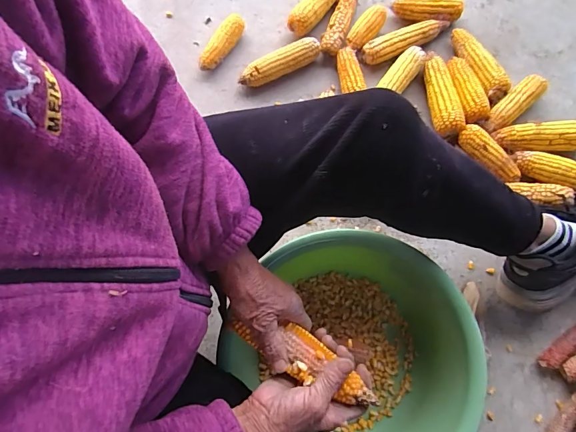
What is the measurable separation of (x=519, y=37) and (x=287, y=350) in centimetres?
79.8

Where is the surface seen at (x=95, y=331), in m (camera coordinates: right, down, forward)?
(-0.103, 0.061, 0.203)

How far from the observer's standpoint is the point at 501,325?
63.5cm

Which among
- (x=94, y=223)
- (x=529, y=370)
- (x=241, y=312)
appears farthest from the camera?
(x=529, y=370)

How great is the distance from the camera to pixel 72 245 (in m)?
0.195

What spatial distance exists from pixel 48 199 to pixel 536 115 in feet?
2.743

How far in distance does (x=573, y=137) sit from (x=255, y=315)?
2.138 ft

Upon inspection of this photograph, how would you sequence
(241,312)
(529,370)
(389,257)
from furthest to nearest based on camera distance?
(529,370), (389,257), (241,312)

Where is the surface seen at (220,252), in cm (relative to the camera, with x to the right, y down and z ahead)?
(-6.6, 3.5, 37.0)

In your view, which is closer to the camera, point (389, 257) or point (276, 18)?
point (389, 257)

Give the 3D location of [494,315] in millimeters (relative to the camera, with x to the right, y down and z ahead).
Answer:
(345, 167, 638)

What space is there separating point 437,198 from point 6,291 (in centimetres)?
39.7

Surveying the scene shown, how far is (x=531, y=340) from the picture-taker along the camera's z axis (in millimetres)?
626

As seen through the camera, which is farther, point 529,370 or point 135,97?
point 529,370

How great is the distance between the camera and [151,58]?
305 mm

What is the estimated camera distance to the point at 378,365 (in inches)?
23.89

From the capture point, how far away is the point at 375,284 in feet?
2.110

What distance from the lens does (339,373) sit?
0.399 metres

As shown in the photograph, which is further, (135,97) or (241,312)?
(241,312)

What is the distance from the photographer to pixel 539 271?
0.557 meters

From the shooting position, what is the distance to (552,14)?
806mm

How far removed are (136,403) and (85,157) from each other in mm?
137

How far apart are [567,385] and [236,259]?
0.580 m
